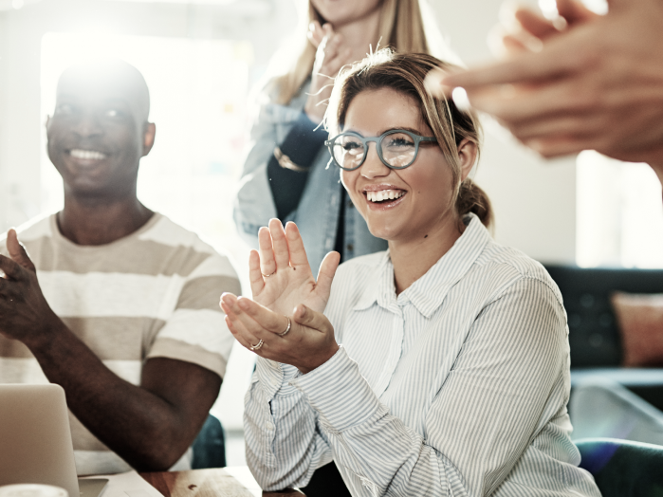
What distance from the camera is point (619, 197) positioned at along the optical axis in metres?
5.09

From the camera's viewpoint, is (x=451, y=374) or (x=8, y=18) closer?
(x=451, y=374)

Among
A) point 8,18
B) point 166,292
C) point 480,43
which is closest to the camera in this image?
point 166,292

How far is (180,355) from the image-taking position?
1.62m

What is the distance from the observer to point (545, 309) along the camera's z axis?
1.22 metres

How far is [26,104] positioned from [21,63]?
0.80 ft

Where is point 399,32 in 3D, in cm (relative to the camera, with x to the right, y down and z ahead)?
(17, -54, 200)

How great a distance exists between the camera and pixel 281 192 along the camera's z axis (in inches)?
76.5

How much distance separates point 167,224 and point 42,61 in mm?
2074

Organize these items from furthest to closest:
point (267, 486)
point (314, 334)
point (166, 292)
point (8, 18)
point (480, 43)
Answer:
point (480, 43), point (8, 18), point (166, 292), point (267, 486), point (314, 334)

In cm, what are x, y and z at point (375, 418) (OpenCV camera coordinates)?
(6, 23, 107)

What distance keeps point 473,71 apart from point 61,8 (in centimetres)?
385

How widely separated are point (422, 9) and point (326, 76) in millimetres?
375

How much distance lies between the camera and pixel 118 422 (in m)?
1.50

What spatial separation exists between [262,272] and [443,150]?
40cm

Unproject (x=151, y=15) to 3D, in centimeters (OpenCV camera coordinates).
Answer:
(-91, -118, 404)

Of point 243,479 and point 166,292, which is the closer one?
point 243,479

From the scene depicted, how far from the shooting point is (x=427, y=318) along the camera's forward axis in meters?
1.33

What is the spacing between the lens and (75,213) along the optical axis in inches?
70.9

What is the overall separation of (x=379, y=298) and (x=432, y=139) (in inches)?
11.7

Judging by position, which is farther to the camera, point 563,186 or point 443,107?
point 563,186

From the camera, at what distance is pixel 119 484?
1.27m

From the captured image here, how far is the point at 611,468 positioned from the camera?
1333 mm
